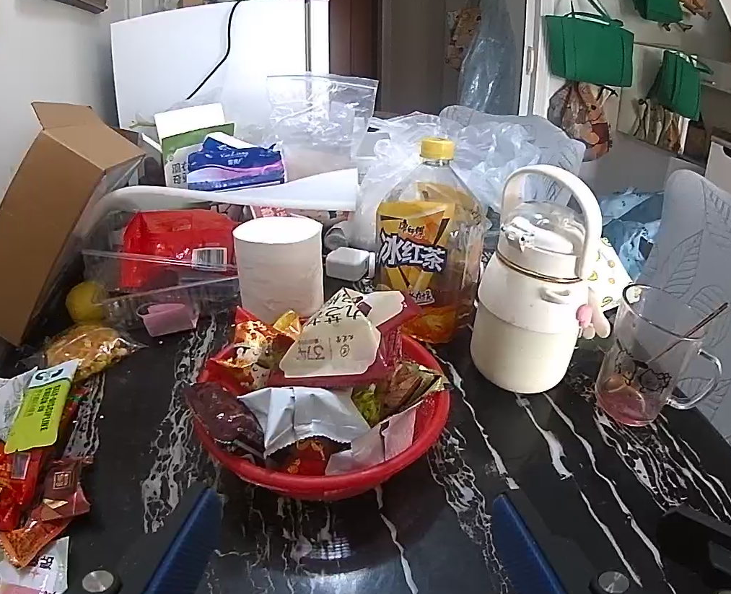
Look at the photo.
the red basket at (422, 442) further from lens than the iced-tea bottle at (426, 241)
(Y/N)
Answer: N
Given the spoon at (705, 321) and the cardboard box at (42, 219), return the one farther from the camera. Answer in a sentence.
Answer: For the spoon at (705, 321) versus the cardboard box at (42, 219), the deeper object is the cardboard box.
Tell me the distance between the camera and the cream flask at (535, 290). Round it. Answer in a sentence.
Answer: The distance from the camera to the cream flask at (535, 290) is 33 centimetres.
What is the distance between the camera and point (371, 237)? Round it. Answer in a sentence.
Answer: Point (371, 237) sits 58 centimetres from the camera.
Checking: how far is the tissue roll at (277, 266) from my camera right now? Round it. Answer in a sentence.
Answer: The tissue roll at (277, 266) sits 35 centimetres from the camera.
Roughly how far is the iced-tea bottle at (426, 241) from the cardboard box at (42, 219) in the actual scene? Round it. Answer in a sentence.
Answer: Taking depth into account, the iced-tea bottle at (426, 241) and the cardboard box at (42, 219) are 38 centimetres apart.
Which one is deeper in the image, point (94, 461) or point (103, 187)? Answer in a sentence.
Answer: Between point (94, 461) and point (103, 187), the one that lies farther from the camera is point (103, 187).
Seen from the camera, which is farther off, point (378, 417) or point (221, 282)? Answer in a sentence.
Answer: Ranking point (378, 417) and point (221, 282) by depth, the farther comes out as point (221, 282).
